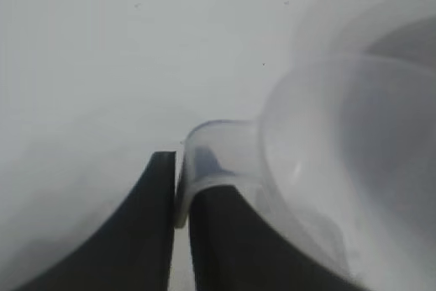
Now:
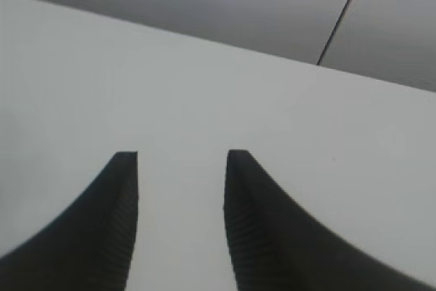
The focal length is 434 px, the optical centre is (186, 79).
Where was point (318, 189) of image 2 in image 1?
[125, 50]
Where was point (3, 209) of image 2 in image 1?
out of view
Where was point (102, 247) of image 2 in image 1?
on the gripper
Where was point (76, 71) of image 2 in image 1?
out of view
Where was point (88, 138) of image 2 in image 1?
out of view
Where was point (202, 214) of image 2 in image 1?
out of view
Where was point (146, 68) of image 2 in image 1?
out of view
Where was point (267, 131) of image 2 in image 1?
[58, 10]
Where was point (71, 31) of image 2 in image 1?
out of view
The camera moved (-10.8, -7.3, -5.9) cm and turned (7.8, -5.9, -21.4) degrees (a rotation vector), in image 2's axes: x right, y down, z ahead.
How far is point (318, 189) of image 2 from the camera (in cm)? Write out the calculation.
Same point in image 1: (125, 50)
Lens distortion: small
Without the rotation = (125, 50) rotated by (-7.8, 5.9, 21.4) degrees = (173, 96)
Parallax in x = 173 - 318 = -145 px
Pixels from centre = 173 - 186 = -13 px
Depth = (focal length × move right - pixels from centre × move ahead) / parallax = (434 × (-10.8) - (-13) × (-5.9)) / (-145) = (-4687.2 - 76.7) / (-145) = -4763.9 / (-145) = 32.9 cm
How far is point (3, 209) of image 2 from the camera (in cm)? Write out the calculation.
Same point in image 1: out of view, so can't triangulate
Estimated depth ≈ 27.8 cm
